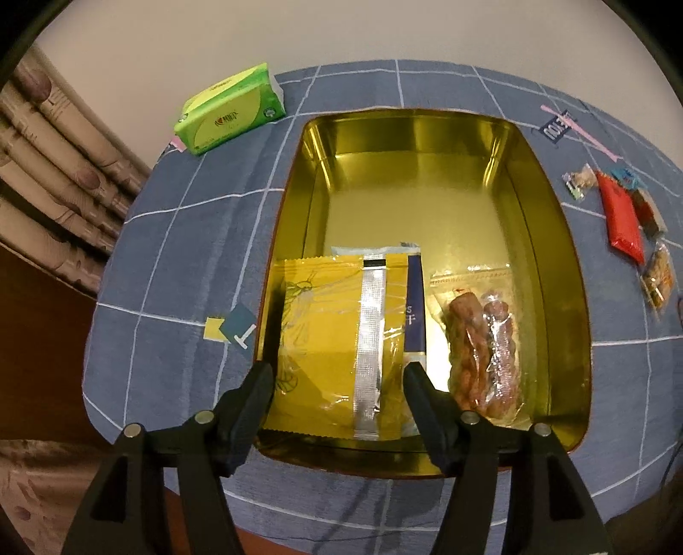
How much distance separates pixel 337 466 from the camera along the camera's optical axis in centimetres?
10.2

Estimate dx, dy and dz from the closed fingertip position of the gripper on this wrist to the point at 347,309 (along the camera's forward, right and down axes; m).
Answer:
(0.005, 0.006, -0.027)

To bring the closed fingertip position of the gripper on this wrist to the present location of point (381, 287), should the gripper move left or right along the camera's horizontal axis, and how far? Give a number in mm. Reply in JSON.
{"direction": "right", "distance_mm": 24}

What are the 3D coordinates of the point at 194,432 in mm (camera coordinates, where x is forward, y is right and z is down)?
(64, -44, 42)

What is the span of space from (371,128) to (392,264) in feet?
0.421

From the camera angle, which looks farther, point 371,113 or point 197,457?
point 371,113

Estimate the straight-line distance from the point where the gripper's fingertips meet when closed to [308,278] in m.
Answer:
0.050

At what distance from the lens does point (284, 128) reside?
10.03 inches

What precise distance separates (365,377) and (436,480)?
0.089 meters

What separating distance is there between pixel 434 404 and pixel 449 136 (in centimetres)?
20.8

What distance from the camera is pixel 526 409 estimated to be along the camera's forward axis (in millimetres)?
124

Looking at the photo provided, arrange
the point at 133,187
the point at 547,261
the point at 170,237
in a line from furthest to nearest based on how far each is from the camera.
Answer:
1. the point at 133,187
2. the point at 170,237
3. the point at 547,261

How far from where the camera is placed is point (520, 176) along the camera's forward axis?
158 millimetres

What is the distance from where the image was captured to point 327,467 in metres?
0.099

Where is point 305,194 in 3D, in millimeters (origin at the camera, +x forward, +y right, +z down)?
(180, -23, -72)

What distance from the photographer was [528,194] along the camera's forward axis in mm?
151

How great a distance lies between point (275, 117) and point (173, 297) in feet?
0.787

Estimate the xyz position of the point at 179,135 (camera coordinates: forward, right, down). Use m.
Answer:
(0.238, -0.197, -0.198)

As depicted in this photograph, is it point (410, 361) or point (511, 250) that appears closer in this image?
point (410, 361)

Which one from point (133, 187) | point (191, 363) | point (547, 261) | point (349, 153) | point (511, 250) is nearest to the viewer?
point (547, 261)

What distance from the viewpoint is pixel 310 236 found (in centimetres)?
18.7

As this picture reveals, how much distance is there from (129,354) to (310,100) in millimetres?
365

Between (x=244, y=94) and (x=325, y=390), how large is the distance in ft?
1.012

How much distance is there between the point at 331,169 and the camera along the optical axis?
21.4 centimetres

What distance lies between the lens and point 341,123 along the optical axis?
7.14 inches

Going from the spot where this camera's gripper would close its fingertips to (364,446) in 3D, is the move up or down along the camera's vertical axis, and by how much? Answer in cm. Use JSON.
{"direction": "down", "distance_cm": 5.7}

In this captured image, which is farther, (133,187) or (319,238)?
(133,187)
